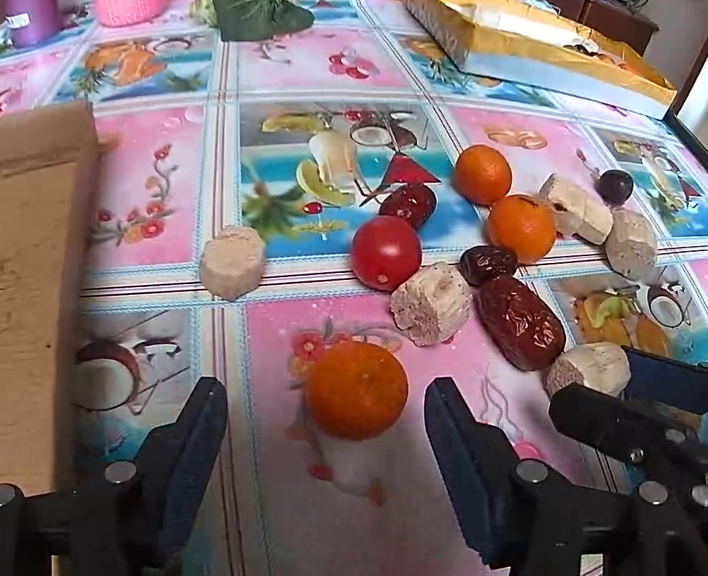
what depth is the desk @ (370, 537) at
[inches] About 4.9 in.
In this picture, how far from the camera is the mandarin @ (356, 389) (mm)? The depth is 130 mm.
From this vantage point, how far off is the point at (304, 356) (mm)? It's about 162 mm away.
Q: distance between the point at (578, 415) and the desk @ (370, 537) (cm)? About 8.0 cm, straight-line.
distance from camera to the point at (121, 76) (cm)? Around 26.7 cm.
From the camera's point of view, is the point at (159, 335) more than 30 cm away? no
